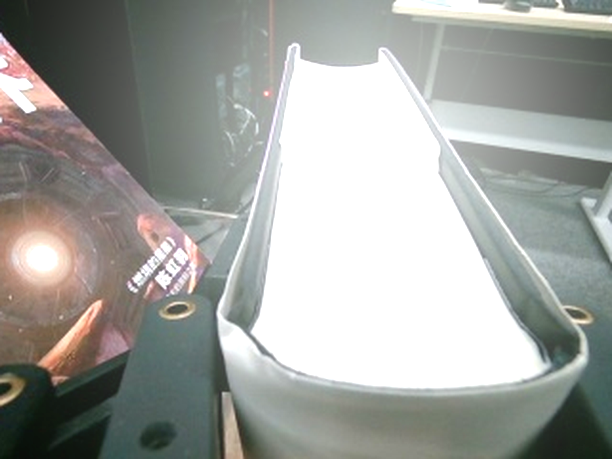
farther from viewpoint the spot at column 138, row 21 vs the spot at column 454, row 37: The spot at column 454, row 37
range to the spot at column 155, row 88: 48.6 in
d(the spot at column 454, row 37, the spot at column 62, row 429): 68.0 in
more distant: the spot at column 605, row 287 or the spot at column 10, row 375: The spot at column 605, row 287
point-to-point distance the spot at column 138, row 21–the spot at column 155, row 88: 7.4 in
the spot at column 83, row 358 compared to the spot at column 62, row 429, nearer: The spot at column 62, row 429
